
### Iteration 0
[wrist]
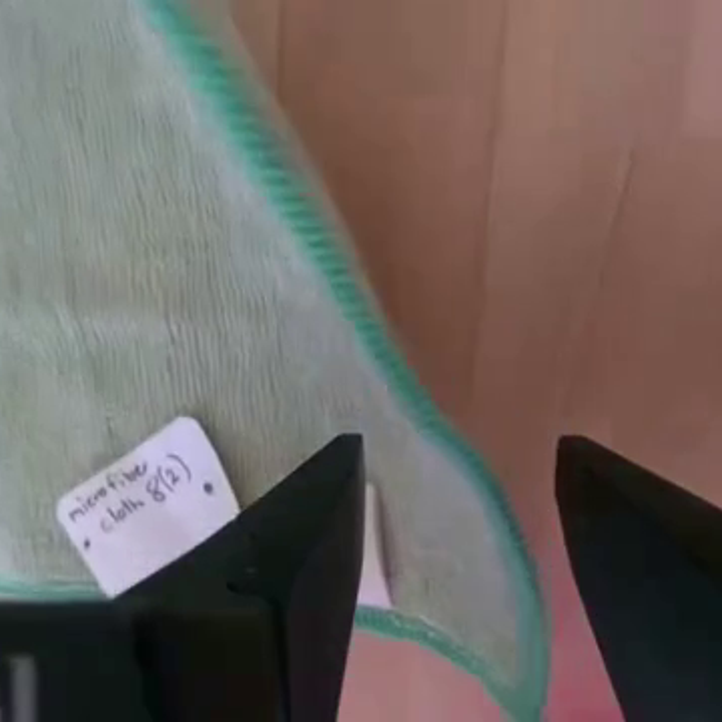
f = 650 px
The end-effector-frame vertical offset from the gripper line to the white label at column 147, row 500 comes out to 1.4 inches down.

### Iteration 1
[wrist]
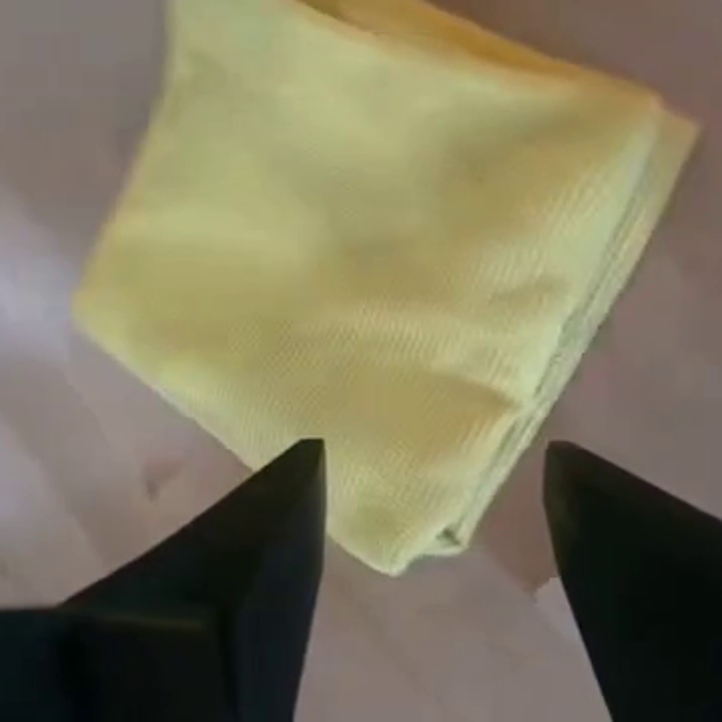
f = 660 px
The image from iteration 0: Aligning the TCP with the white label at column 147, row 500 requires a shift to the left.

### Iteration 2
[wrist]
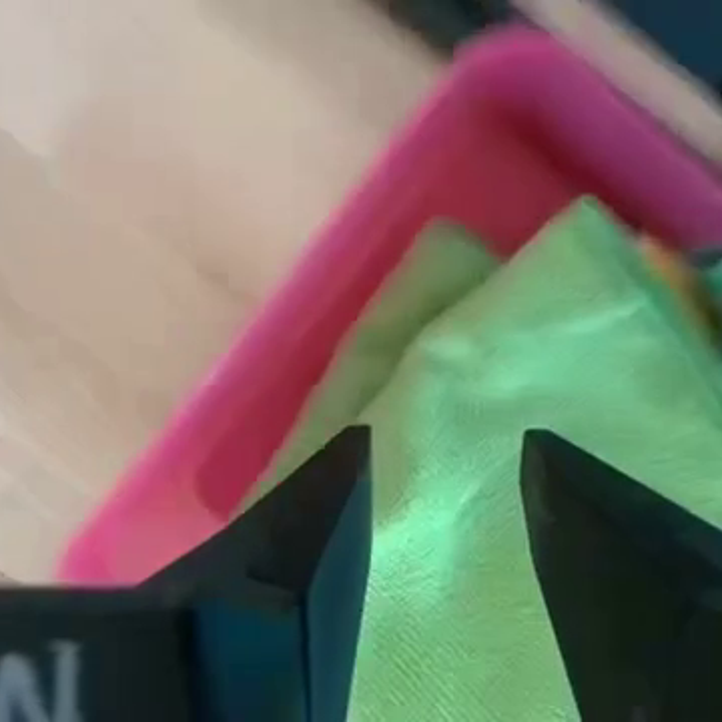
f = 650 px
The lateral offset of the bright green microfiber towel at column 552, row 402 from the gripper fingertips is 1.2 inches to the right.
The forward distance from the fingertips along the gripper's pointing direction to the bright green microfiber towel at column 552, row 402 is 2.1 inches.
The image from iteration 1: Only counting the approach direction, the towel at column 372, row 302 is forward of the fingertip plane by 3.2 inches.
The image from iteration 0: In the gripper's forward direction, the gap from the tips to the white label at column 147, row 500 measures 1.9 inches.
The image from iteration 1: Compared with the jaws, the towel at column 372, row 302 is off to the left.
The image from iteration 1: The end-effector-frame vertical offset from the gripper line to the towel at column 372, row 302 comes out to 0.3 inches up.
